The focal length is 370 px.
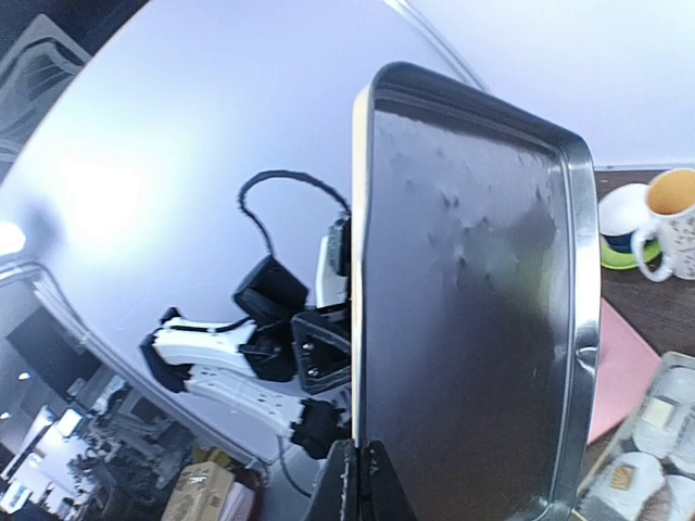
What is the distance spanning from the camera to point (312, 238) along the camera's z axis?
75.3cm

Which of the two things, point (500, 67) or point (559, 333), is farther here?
point (500, 67)

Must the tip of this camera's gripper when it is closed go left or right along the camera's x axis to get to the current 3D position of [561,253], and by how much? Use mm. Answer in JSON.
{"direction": "right", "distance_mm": 86}

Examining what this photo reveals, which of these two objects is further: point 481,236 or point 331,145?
point 331,145

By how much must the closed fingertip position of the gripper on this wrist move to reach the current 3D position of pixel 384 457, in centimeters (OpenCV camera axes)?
(0.6, -0.7, -1.3)

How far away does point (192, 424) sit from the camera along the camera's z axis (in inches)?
28.48

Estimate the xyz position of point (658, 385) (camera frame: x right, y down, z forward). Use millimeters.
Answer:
(322, 134, 278)

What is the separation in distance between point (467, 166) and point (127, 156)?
718 mm

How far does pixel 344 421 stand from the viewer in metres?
0.591

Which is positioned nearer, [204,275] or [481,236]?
[481,236]

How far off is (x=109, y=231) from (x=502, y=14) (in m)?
0.883

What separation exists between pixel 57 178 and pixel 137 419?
944 mm

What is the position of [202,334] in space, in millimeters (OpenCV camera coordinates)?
(-208, 106, 474)

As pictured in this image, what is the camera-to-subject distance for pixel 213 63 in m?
0.637

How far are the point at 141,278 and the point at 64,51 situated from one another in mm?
1848

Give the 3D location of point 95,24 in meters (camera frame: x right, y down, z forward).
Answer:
(-1.532, -1.389, 1.499)

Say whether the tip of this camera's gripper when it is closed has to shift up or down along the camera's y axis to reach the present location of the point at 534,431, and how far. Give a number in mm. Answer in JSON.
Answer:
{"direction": "down", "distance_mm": 18}

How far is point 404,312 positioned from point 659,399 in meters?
0.371

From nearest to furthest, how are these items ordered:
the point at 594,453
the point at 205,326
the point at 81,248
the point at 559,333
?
1. the point at 559,333
2. the point at 594,453
3. the point at 205,326
4. the point at 81,248

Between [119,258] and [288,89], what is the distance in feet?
1.596

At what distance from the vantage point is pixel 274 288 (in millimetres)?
366

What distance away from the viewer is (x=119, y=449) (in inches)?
101.60

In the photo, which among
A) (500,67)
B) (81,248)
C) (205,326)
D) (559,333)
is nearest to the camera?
(559,333)

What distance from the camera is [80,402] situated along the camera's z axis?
66.9 centimetres

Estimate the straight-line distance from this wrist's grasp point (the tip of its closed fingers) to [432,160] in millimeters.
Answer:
89

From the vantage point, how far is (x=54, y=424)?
7.833ft

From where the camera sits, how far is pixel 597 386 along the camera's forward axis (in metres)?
0.364
